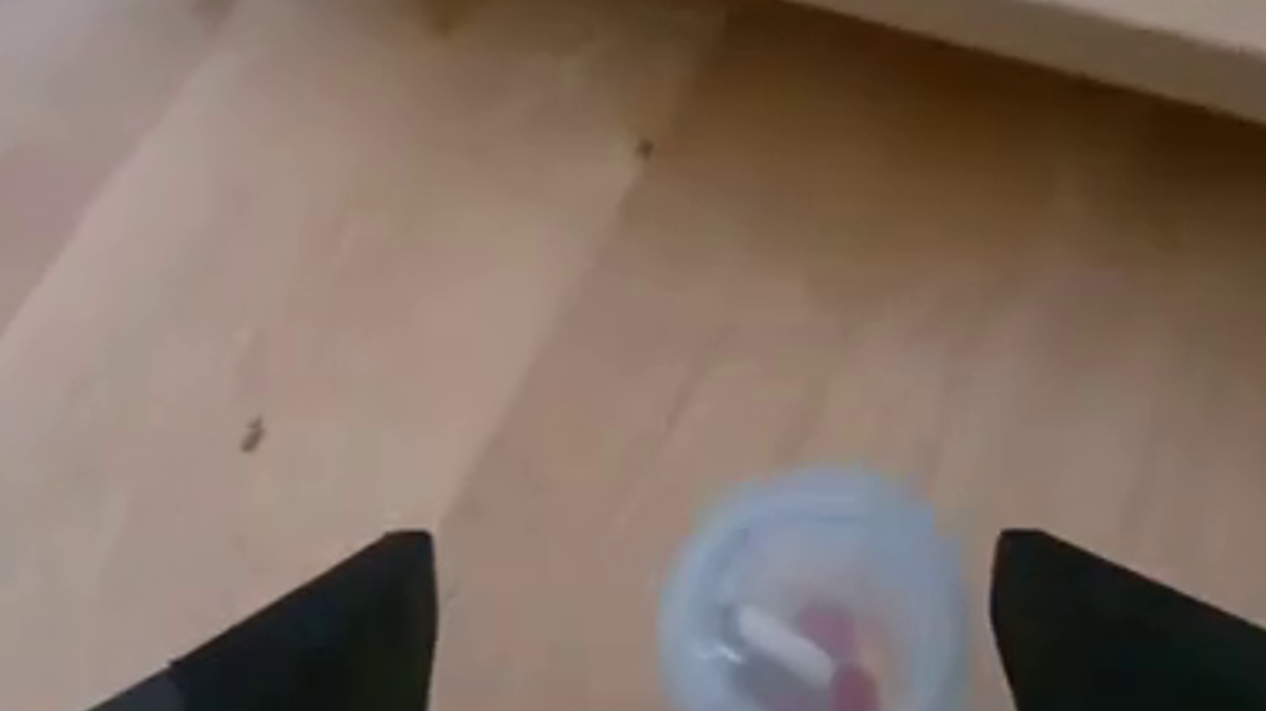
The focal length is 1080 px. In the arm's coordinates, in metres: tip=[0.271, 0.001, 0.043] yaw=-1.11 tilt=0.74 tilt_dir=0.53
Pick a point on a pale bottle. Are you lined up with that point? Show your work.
Pale bottle: pixel (812, 669)
Going straight down, the gripper lands at: (704, 669)
Error right in the image ≈ 0.015 m
Error up in the image ≈ -0.001 m
Image right, in the arm's axes = (cos(yaw), sin(yaw)) = (cos(-1.11), sin(-1.11)) = (0.445, -0.896)
Image up, in the arm's axes = (-sin(yaw), cos(yaw)) = (0.896, 0.445)
Move = error right × image right + error up × image up = 0.015 × (0.445, -0.896) + (-0.001) × (0.896, 0.445) = (0.006, -0.014) m
Target = tip + move = (0.271, 0.001) + (0.006, -0.014) = (0.277, -0.013) m
Length of the move = √(0.006² + (-0.014)²) = 0.015 m
Lined up (within 0.02 m)? 0.015 < 0.02, so yes
